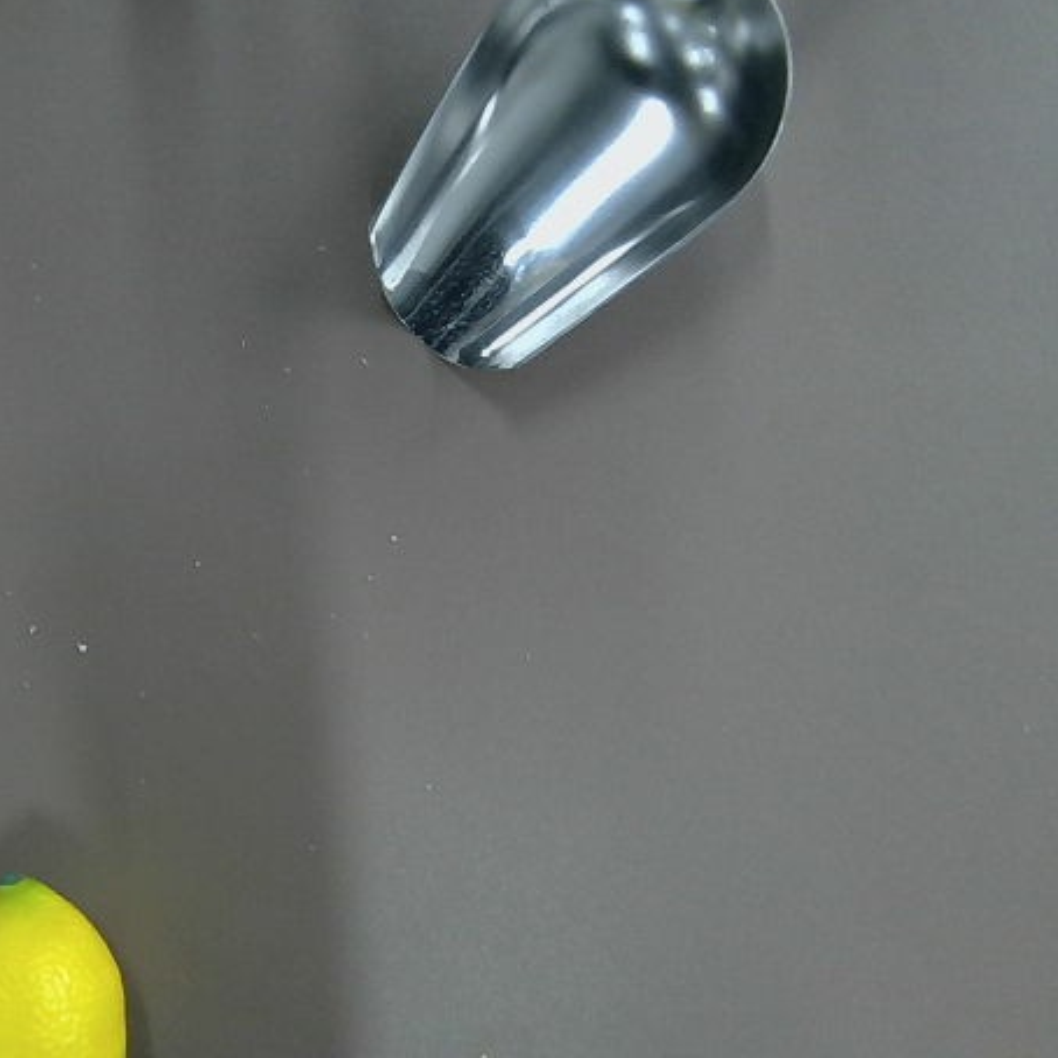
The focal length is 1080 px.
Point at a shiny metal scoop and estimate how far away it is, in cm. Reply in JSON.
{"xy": [590, 138], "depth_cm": 34.9}
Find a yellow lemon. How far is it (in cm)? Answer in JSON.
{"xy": [19, 975], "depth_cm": 33.4}
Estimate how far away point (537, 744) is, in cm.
37.1
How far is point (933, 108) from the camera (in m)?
0.36
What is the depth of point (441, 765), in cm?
37.4
